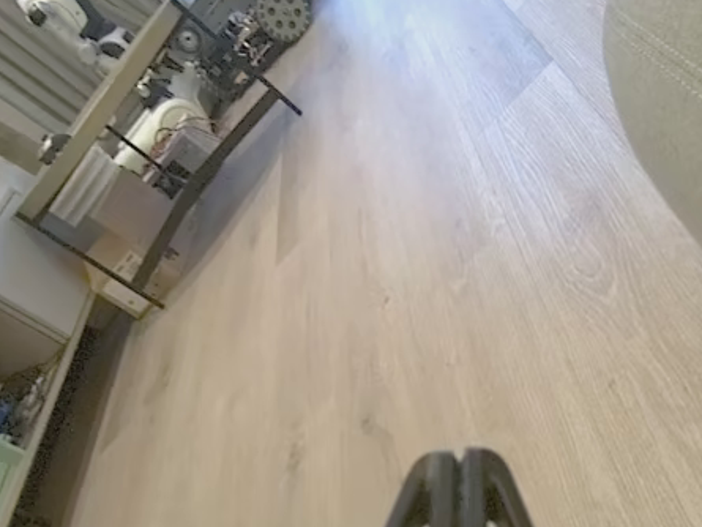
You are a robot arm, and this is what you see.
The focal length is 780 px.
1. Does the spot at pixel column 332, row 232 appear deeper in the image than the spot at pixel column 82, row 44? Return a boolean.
False
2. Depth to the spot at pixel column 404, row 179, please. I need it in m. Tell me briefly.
It's 1.53m away.
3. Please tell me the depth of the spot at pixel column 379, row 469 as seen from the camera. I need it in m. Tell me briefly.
Its depth is about 1.01m.
